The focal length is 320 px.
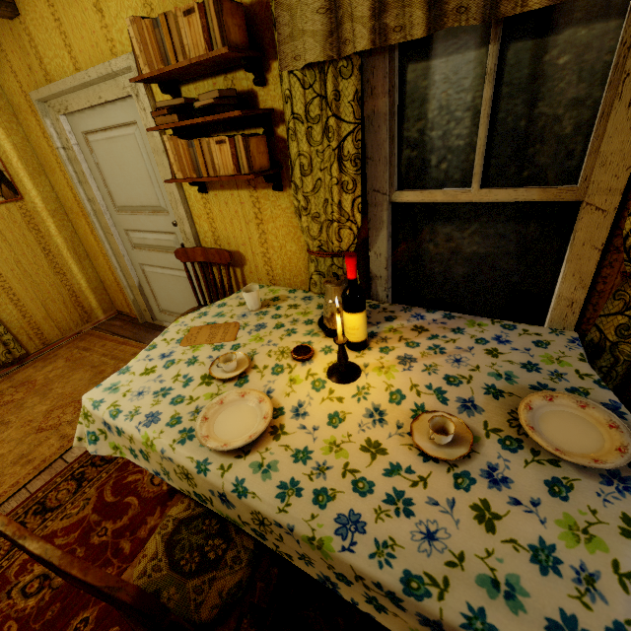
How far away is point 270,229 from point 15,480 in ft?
8.02

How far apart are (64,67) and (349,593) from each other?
12.1 feet

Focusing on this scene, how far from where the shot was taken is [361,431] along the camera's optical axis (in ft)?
3.70

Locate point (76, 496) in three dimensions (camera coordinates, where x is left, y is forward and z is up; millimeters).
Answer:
(1514, 1998, -1146)

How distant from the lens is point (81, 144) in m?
2.87

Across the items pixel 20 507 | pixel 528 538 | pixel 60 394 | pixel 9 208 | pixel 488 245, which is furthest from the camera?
pixel 9 208

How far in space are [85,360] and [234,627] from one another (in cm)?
325

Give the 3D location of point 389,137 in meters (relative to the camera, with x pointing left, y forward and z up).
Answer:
(-0.37, 1.58, 0.89)

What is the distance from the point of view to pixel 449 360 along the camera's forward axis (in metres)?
1.39

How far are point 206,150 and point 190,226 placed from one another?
0.83 metres

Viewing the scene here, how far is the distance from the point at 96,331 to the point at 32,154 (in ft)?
6.40

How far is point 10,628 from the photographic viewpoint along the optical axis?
1465 mm

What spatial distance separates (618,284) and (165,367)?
216 cm

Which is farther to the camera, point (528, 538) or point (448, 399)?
point (448, 399)

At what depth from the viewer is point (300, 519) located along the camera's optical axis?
0.91 metres

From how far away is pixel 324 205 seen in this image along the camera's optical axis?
1.76 m

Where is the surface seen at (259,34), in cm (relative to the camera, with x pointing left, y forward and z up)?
(29, 162, 144)

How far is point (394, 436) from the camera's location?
1.09 metres

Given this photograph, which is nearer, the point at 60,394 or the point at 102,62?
the point at 102,62

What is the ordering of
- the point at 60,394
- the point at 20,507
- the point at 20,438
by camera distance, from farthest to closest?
1. the point at 60,394
2. the point at 20,438
3. the point at 20,507

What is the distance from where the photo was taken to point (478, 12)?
1.07m

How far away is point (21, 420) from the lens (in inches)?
104

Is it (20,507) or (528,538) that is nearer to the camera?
(528,538)
